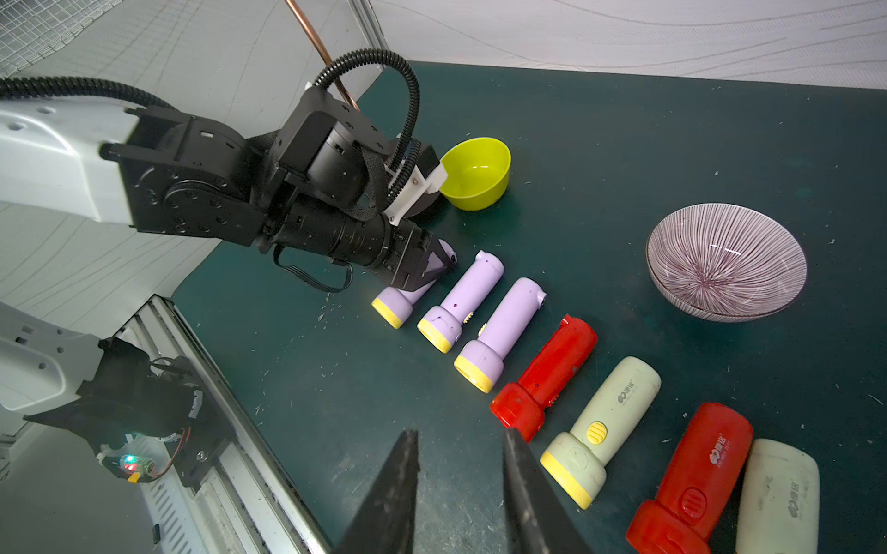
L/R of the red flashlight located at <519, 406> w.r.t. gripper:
Right
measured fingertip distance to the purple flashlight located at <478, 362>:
221 mm
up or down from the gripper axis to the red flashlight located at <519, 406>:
Down
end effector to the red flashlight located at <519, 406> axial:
139 mm
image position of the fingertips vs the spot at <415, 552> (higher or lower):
Higher
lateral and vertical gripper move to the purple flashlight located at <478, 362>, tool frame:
23 mm right / 129 mm down
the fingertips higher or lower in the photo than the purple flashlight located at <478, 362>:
Lower
